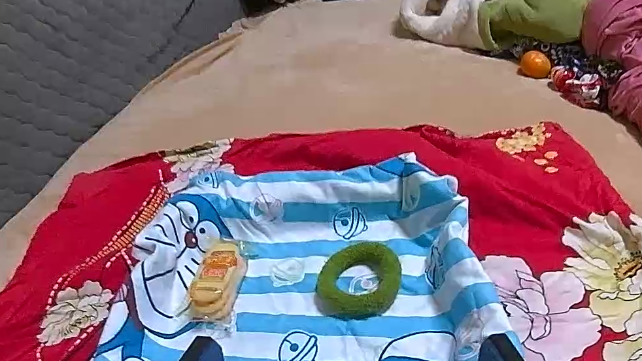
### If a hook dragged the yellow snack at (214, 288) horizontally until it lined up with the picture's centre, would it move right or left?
right

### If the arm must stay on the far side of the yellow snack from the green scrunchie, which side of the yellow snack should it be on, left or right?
left

